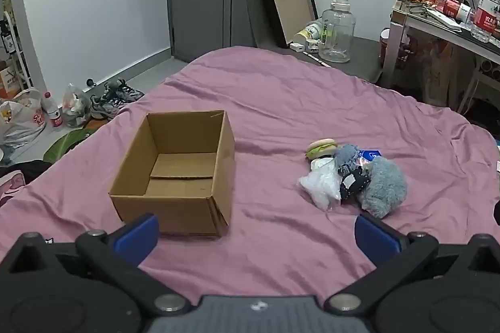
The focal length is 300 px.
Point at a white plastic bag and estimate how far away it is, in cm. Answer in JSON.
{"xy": [322, 183], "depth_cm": 45.2}
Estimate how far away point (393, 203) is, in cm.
41.5
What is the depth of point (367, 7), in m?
1.10
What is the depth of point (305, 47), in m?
1.01
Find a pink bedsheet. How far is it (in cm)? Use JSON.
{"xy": [282, 246], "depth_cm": 40.1}
